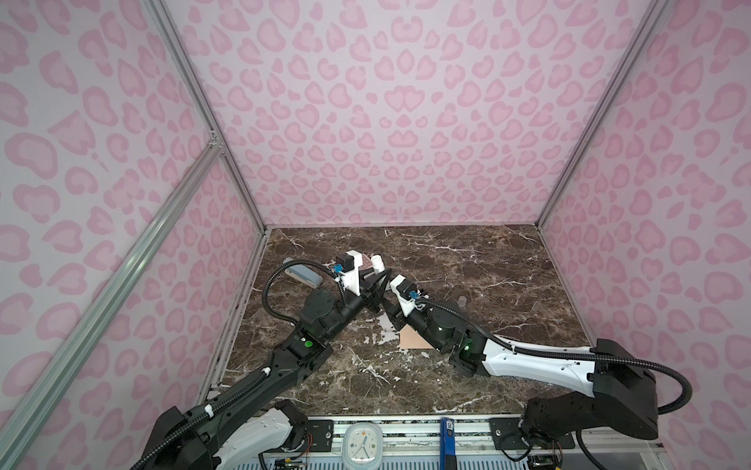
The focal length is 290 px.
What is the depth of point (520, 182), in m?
1.124
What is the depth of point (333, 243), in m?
1.182
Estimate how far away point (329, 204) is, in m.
1.190
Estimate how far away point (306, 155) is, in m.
1.025
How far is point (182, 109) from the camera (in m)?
0.820
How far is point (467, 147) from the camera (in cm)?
100.9
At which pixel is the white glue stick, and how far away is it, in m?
(378, 265), 0.664 m
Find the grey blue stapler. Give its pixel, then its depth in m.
(304, 273), 1.027 m
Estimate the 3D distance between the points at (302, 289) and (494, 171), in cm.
81.6
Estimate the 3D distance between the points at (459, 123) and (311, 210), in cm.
66.3
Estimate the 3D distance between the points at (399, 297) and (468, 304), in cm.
47.5
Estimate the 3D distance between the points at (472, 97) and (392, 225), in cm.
55.1
